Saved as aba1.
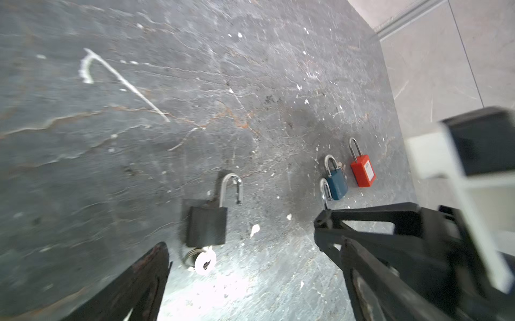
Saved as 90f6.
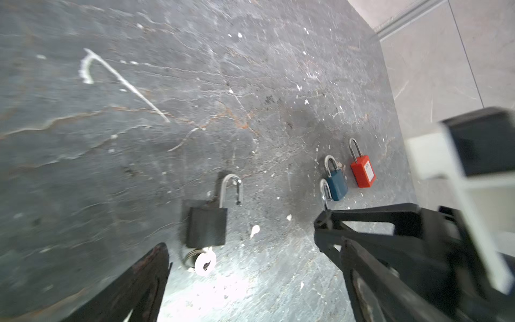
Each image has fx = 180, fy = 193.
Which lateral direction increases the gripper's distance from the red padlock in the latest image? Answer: left
